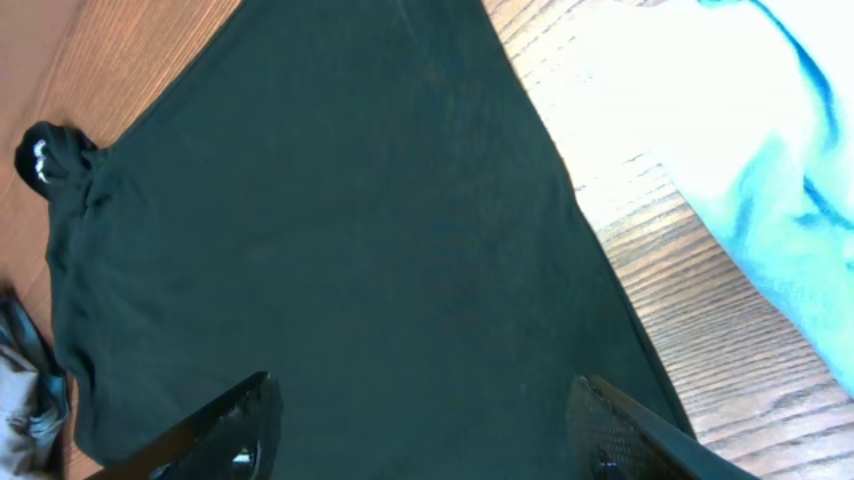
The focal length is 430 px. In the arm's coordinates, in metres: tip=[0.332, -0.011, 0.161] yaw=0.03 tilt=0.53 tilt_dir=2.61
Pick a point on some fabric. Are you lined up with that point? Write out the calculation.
Fabric: pixel (322, 232)
Where the gripper would land: (558, 259)
Error right in the picture ≈ -0.173 m
Error up in the picture ≈ 0.003 m
Picture right, in the arm's axes = (cos(yaw), sin(yaw)) = (cos(0.03), sin(0.03)) = (1.000, 0.030)
Picture up, in the arm's axes = (-sin(yaw), cos(yaw)) = (-0.030, 1.000)
Move = error right × picture right + error up × picture up = -0.173 × (1.000, 0.030) + 0.003 × (-0.030, 1.000) = (-0.173, -0.002) m
Target = tip + move = (0.332, -0.011) + (-0.173, -0.002) = (0.159, -0.013) m
Distance to move = √((-0.173)² + (-0.002)²) = 0.173 m
Lined up (within 0.02 m)? 0.173 ≥ 0.02, so no
